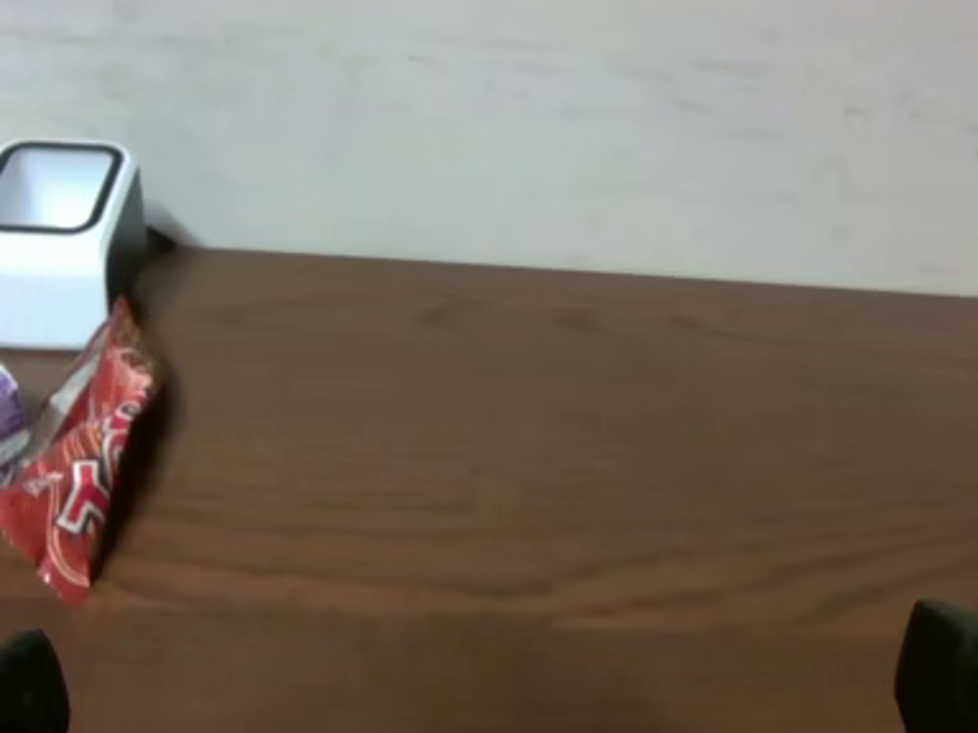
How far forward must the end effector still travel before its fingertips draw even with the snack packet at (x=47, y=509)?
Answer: 19.6 cm
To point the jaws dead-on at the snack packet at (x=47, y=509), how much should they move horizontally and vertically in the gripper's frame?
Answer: Left: 16.1 cm, then down: 10.2 cm
